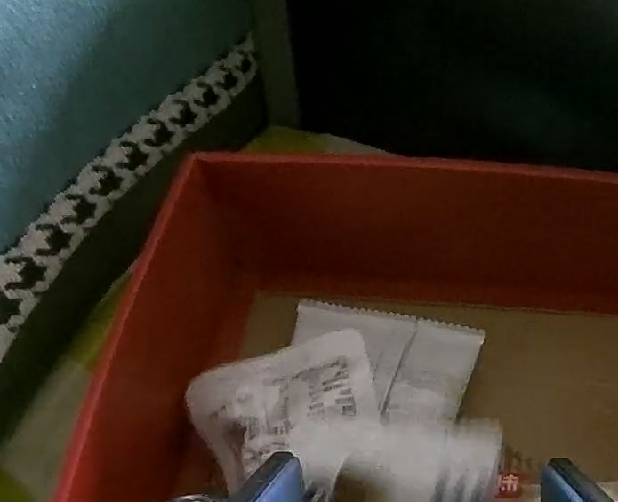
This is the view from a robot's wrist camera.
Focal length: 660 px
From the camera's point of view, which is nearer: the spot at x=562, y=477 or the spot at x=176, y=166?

spot at x=562, y=477

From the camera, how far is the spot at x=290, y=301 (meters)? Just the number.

0.276

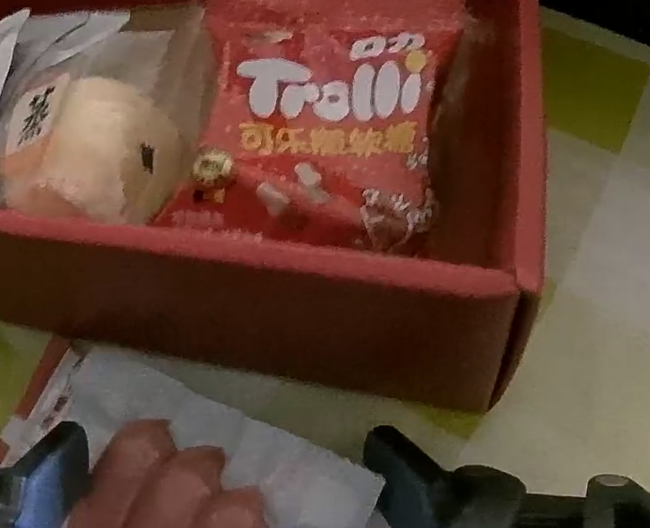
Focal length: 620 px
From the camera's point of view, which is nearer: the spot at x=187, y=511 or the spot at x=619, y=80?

spot at x=187, y=511

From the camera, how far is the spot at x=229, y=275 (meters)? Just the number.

0.121

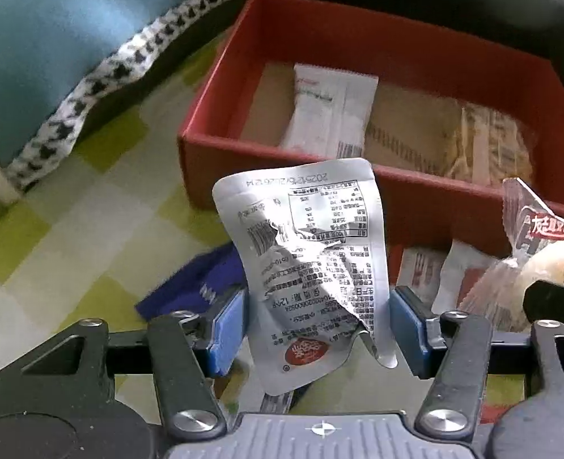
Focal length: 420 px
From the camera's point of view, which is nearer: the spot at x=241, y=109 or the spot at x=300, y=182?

spot at x=300, y=182

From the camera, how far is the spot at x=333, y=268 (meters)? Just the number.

0.145

